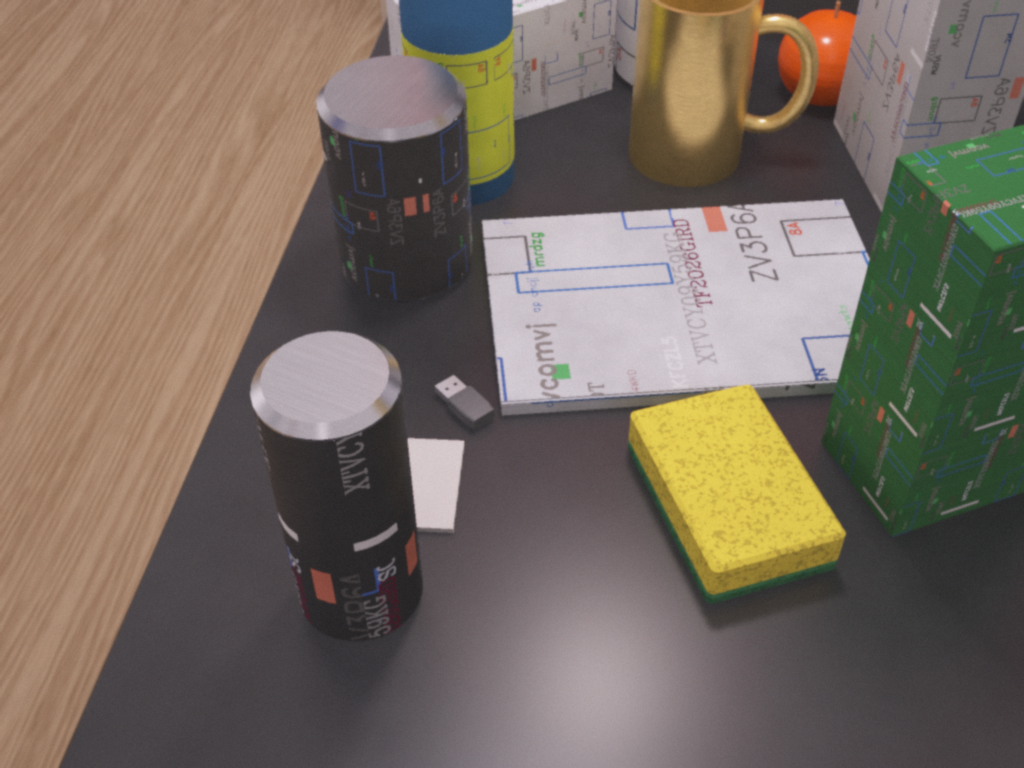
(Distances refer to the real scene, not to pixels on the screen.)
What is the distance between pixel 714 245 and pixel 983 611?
0.818ft

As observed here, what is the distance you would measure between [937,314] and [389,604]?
243 millimetres

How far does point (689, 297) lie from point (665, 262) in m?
0.030

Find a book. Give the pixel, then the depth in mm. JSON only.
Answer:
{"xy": [671, 304], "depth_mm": 633}

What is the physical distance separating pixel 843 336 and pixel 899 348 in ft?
0.409

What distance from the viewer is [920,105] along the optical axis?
64.5 centimetres

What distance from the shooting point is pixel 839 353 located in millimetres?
607

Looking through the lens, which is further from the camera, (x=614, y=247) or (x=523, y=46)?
(x=523, y=46)

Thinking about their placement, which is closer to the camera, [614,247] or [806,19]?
[614,247]

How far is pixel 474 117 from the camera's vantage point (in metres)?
0.666

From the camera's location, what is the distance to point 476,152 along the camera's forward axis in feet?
2.241

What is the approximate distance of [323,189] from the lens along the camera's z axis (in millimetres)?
721

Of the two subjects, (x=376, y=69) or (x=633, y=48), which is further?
(x=633, y=48)

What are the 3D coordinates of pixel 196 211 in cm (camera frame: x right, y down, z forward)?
(-51.2, -28.0, 195.6)

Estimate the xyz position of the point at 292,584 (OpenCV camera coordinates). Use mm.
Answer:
(-95, 87, 523)

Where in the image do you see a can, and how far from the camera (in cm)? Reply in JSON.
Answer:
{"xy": [398, 176], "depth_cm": 58.6}

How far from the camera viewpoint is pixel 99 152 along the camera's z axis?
2073 millimetres

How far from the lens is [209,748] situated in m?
0.470

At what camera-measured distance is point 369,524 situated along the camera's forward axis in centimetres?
44.6
